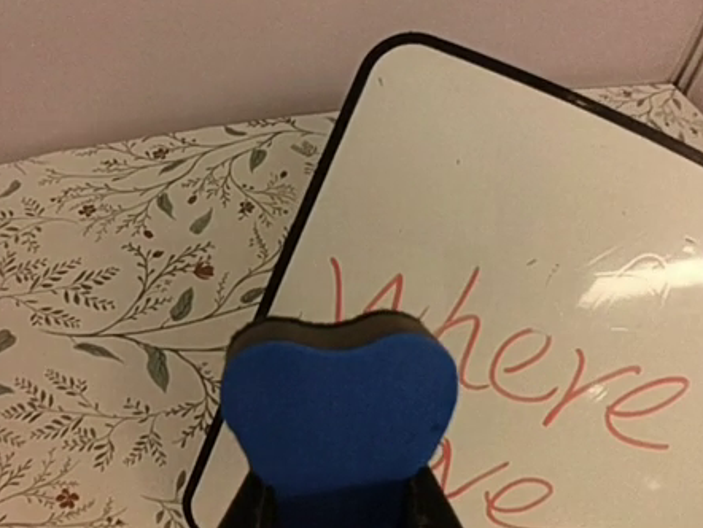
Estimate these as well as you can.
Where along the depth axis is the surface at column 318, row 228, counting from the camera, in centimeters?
The surface at column 318, row 228 sits about 25.0cm away.

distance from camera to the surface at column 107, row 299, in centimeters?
The depth is 38.9cm.

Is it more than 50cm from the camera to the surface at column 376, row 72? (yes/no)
No.

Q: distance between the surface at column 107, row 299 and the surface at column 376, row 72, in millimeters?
Close to 276mm.

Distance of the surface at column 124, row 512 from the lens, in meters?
It's 0.300m away.

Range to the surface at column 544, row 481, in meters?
About 0.228m.

